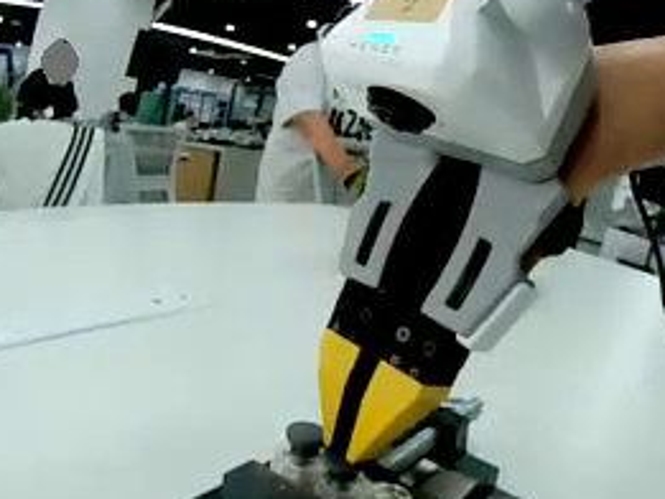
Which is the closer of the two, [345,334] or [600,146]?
[600,146]

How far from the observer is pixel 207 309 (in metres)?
0.570

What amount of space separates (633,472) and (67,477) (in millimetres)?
406

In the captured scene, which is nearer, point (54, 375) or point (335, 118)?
point (54, 375)

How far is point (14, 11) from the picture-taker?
4551mm

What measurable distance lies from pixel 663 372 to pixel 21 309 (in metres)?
0.787

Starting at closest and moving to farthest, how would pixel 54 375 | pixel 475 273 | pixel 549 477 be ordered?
pixel 475 273, pixel 549 477, pixel 54 375

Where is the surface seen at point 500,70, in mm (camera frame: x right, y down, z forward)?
(44, -51, 137)

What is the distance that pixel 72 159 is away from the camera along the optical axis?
3.282 ft

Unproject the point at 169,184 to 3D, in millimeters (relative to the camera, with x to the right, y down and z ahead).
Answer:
(-860, -362, 2753)

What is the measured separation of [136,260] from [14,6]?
18.415 ft

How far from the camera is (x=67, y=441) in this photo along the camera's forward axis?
29.2cm

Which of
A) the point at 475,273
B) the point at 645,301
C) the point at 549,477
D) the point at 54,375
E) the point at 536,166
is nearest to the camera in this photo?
the point at 536,166

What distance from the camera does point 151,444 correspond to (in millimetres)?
309

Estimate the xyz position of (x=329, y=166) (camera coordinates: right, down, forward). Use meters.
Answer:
(-0.011, -0.253, 1.632)

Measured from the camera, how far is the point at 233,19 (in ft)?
17.394

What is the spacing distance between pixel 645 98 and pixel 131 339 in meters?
0.439

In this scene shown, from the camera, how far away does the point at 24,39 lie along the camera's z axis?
4555 millimetres

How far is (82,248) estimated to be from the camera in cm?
72.8

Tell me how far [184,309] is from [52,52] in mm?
3074

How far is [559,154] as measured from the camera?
0.161m

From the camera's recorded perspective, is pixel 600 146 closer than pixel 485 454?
Yes

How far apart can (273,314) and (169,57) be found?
298.9 cm
